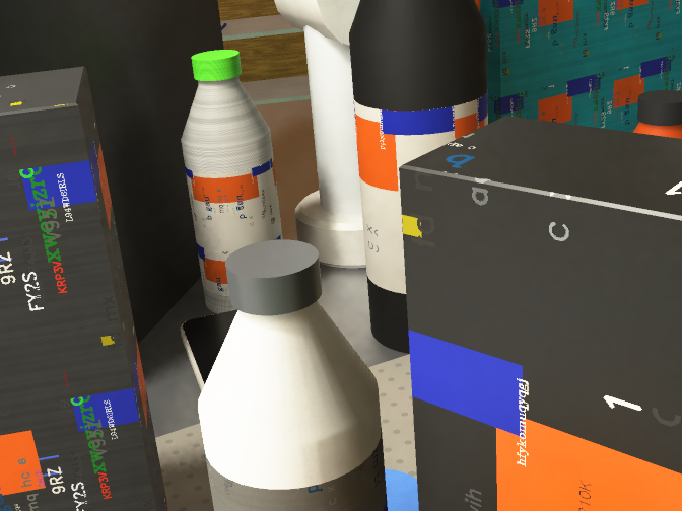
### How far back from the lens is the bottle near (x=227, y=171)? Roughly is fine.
Depth: 60 centimeters.

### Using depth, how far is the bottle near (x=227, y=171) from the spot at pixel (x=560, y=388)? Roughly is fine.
Just about 38 centimeters.

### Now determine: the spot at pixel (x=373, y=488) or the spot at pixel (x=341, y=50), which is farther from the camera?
That would be the spot at pixel (x=341, y=50).

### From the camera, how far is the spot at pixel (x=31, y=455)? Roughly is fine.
It's 36 centimeters away.

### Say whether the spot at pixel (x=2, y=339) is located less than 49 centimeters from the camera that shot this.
yes

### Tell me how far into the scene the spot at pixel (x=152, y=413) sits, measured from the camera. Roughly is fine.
54 centimeters from the camera.

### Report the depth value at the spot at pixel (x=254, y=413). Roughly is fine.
30 centimeters from the camera.

